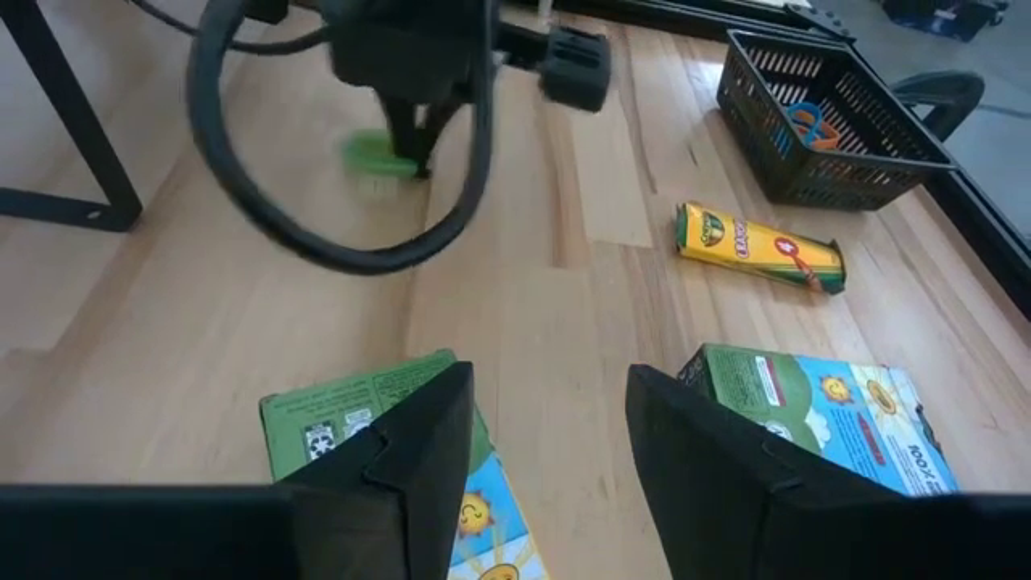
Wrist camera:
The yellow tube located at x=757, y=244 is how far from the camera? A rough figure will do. ~31 centimeters.
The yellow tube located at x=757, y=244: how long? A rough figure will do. ~10 centimeters.
